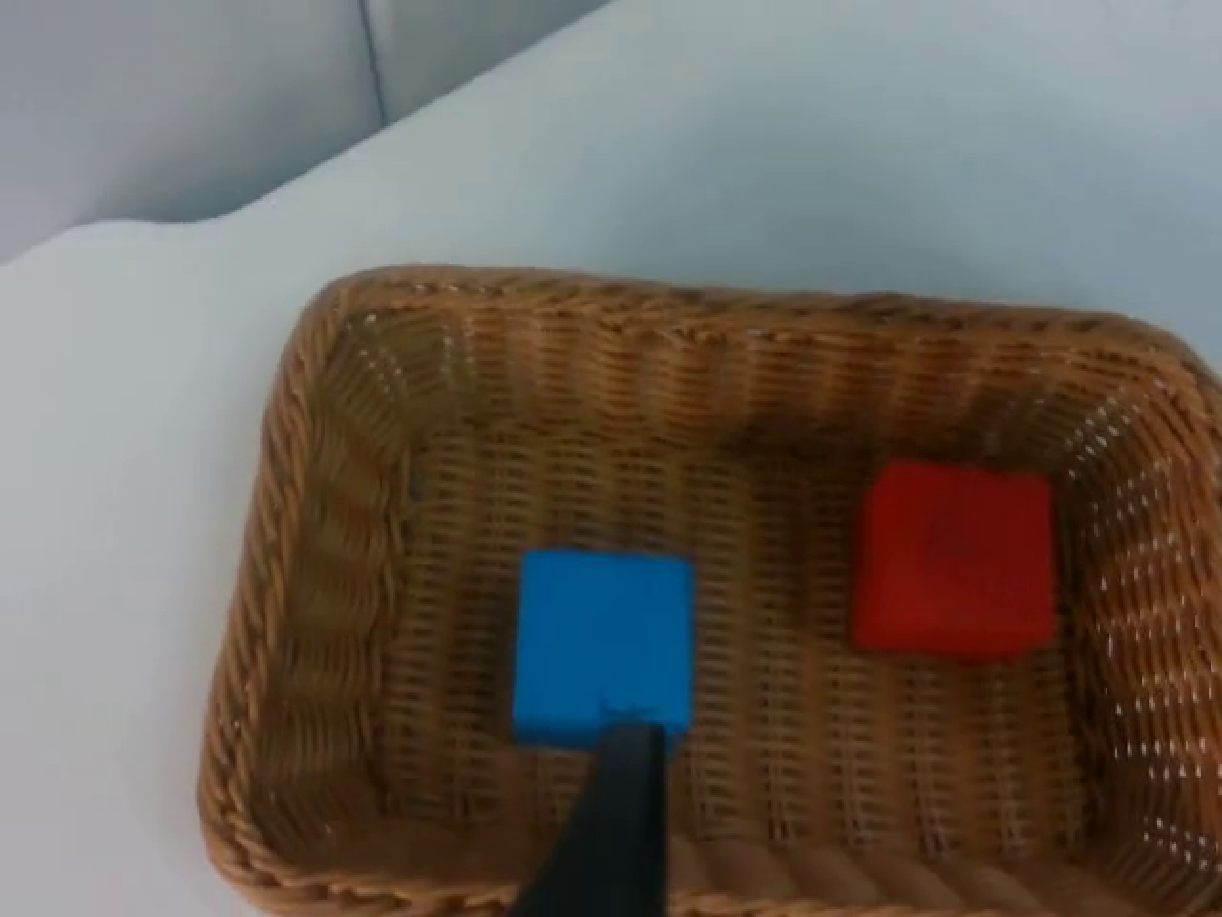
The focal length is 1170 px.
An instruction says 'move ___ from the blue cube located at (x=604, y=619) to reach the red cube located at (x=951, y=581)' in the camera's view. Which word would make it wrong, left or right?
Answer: Left.
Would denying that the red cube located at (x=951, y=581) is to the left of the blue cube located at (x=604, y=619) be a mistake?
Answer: No.
